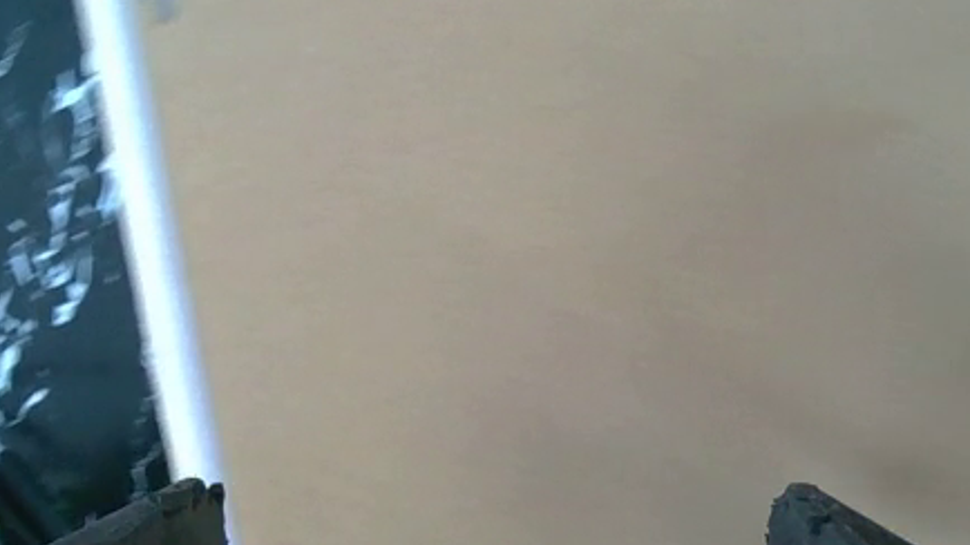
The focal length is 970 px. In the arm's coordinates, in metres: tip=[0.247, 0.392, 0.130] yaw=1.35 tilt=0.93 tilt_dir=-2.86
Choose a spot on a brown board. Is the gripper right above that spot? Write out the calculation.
Brown board: at (664, 244)
Going straight down, the gripper lands at: (739, 424)
Error right in the image ≈ -0.020 m
Error up in the image ≈ 0.045 m
Image right, in the arm's axes = (cos(yaw), sin(yaw)) = (cos(1.35), sin(1.35)) = (0.219, 0.976)
Image up, in the arm's axes = (-sin(yaw), cos(yaw)) = (-0.976, 0.219)
Move = error right × image right + error up × image up = -0.020 × (0.219, 0.976) + 0.045 × (-0.976, 0.219) = (-0.048, -0.010) m
Goal = tip + move = (0.247, 0.392) + (-0.048, -0.010) = (0.199, 0.382) m
Length of the move = √((-0.048)² + (-0.010)²) = 0.049 m
Lined up (within 0.02 m)? 0.049 ≥ 0.02, so no
